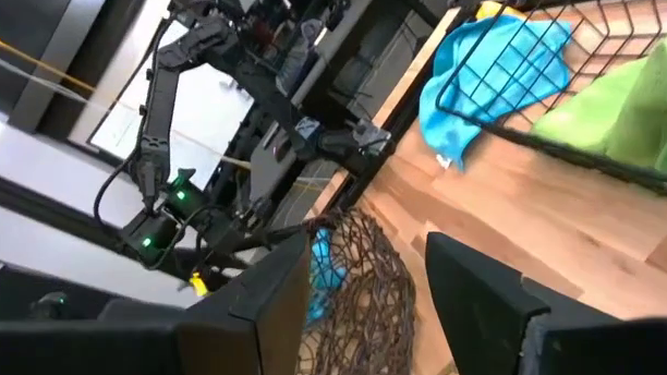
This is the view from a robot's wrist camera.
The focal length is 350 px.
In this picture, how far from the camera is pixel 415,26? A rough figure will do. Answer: 331cm
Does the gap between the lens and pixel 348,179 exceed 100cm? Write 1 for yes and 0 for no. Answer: 0
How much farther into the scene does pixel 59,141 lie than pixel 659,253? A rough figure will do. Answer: 295cm
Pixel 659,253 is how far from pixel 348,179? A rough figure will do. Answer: 56cm
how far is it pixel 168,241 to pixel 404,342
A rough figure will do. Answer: 38cm
